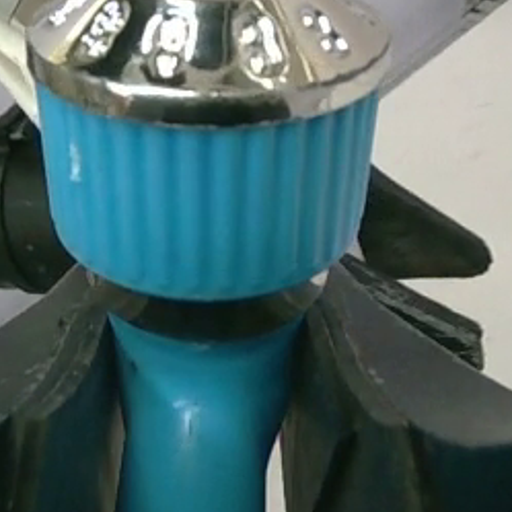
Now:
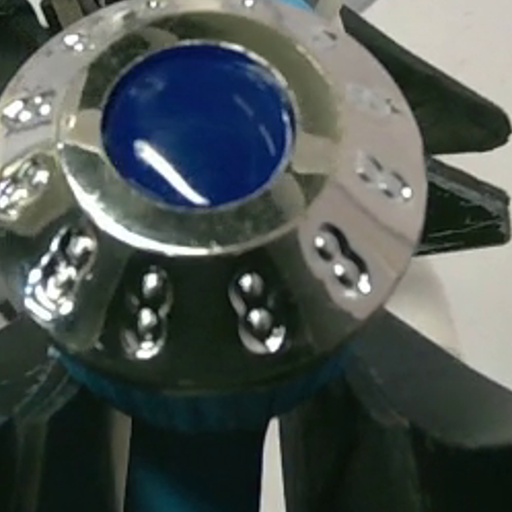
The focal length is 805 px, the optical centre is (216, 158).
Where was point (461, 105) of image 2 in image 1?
[445, 237]
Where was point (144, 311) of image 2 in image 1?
moved
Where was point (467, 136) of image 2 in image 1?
[450, 264]
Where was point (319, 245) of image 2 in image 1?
moved
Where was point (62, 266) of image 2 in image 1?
moved
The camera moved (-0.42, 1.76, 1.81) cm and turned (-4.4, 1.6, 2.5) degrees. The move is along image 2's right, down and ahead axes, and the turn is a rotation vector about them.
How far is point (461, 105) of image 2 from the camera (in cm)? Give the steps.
Same point in image 1: (445, 237)
Lens distortion: small
Without the rotation = (445, 237) rotated by (4.4, -1.6, -2.5) degrees = (422, 165)
Disparity in y = 165 - 105 = 60 px
Pixels from centre = 165 - 158 = 7 px
Depth = (focal length * move down - pixels from centre * move ahead) / disparity = (805 * 1.76 - 7 * 1.81) / 60 = (1416.8 - 12.67) / 60 = 1404.13 / 60 = 23.4 cm
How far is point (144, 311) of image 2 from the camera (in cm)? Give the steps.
Same point in image 1: it moved, so can't triangulate
Depth by eye: about 7.0 cm
